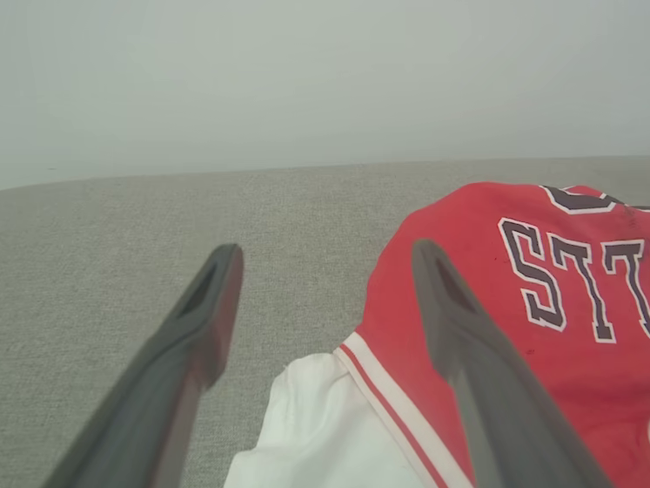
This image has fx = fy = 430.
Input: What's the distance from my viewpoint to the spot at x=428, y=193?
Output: 0.408 metres
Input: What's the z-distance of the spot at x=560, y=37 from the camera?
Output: 0.572 metres
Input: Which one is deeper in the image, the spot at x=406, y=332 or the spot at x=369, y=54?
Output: The spot at x=369, y=54
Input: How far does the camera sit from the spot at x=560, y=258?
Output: 0.250 metres
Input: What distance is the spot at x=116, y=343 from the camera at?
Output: 0.269 metres
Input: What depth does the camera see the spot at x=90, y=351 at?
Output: 0.267 metres
